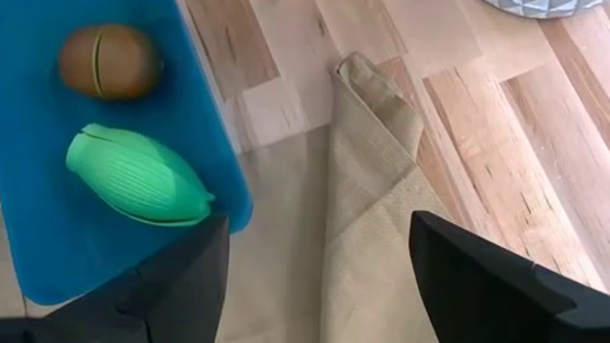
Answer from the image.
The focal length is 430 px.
Determine whether the brown round toy fruit is narrower than 140 millimetres. Format: JSON
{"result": true}

From the brown round toy fruit at (x=110, y=62), how far is the tan cloth at (x=326, y=331), in millimeters? Roughly is fine. Format: JSON
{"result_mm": 207}

